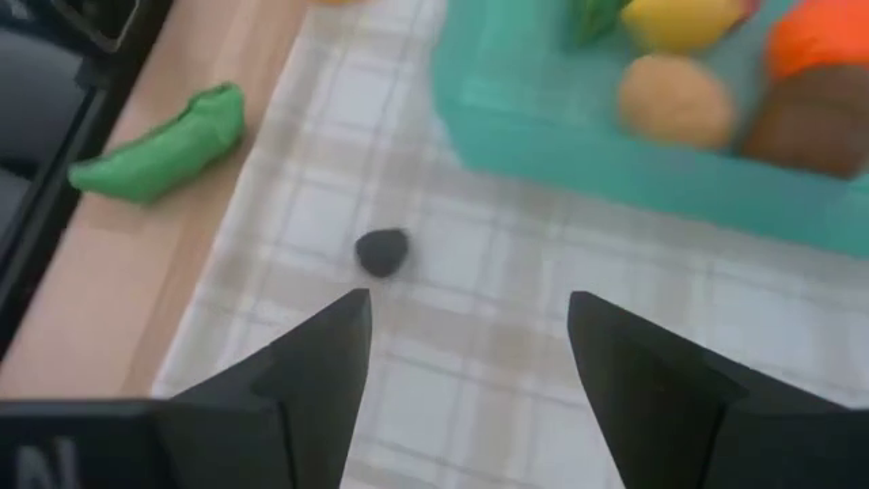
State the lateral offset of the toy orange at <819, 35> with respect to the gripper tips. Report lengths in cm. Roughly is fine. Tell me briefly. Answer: 17 cm right or so.
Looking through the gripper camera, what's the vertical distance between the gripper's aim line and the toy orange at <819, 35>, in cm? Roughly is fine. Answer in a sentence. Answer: You need 7 cm up.
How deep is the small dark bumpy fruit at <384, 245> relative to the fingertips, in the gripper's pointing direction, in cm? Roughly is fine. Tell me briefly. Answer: Estimated 11 cm.
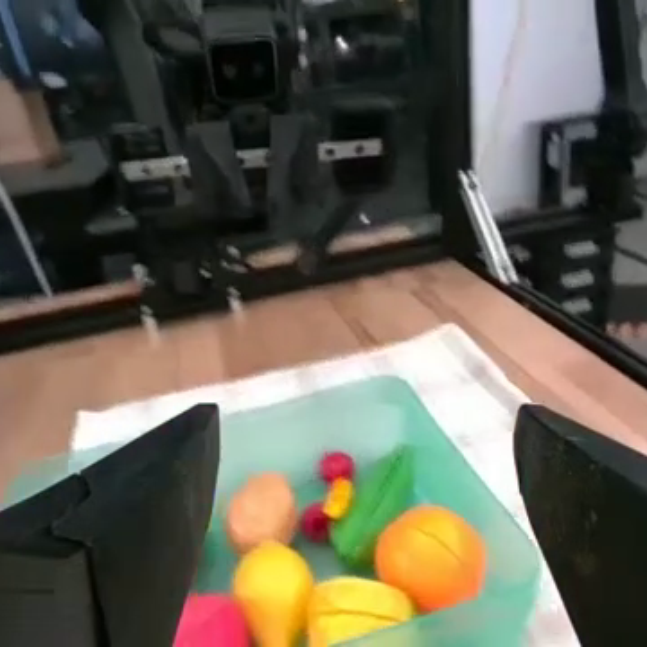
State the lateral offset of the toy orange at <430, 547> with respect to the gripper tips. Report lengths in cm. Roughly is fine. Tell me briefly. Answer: 4 cm right or so.
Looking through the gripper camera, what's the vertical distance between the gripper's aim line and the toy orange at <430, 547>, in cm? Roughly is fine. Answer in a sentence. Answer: You need 14 cm down.
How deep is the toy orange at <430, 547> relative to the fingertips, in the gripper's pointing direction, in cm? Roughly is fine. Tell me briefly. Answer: Estimated 14 cm.
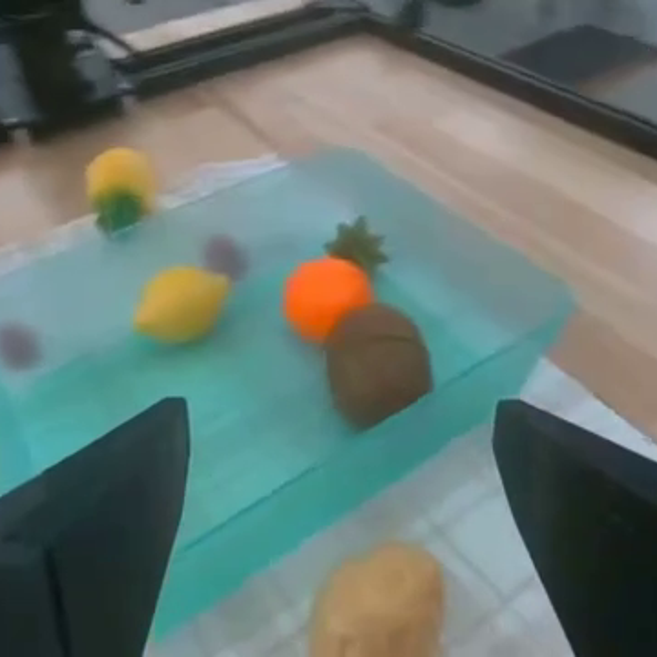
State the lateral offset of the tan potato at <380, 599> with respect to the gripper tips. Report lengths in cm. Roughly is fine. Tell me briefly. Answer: 2 cm right or so.
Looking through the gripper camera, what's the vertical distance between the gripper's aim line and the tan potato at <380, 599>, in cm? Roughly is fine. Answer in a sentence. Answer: You need 11 cm down.
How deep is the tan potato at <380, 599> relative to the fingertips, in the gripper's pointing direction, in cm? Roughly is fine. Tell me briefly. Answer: Estimated 7 cm.
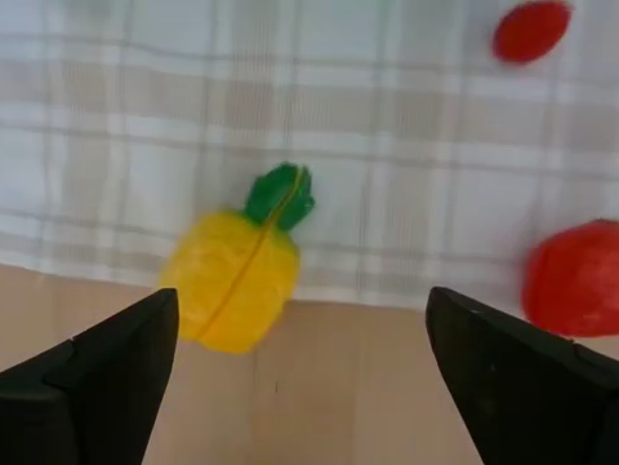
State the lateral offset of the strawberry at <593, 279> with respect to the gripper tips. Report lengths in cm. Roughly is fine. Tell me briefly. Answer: 11 cm right or so.
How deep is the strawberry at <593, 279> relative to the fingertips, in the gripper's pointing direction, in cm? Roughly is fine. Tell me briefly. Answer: Estimated 4 cm.
